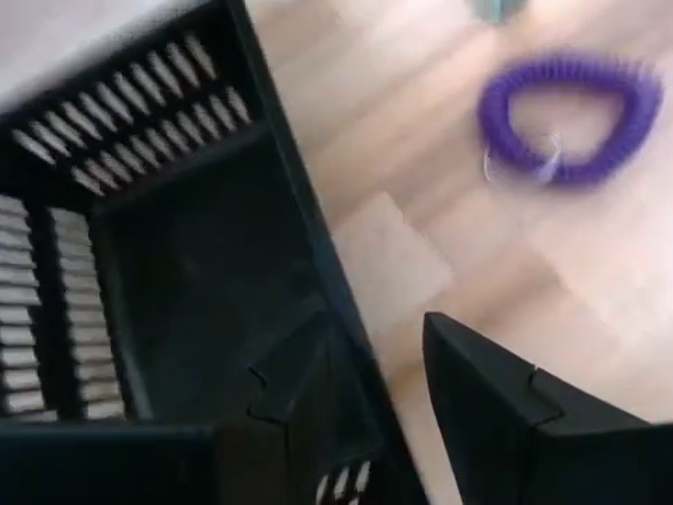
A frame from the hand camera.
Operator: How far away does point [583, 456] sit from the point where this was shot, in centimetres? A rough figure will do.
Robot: Its depth is about 5 centimetres.
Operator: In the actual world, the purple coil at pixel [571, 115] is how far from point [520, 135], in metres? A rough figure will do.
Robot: It comes to 0.02 metres.
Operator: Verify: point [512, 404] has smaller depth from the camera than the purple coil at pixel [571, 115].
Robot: yes
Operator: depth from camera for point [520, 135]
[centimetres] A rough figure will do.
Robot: That's 16 centimetres.
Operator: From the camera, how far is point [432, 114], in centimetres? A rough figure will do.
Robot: About 17 centimetres.
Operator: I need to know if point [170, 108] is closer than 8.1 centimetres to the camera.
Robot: no
